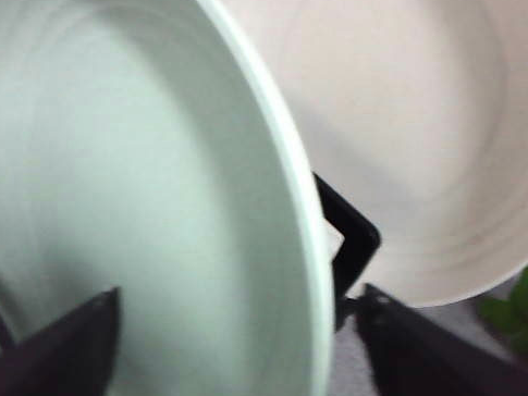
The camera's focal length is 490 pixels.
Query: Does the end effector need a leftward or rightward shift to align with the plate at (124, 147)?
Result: left
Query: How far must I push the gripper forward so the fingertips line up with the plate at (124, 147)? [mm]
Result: 60
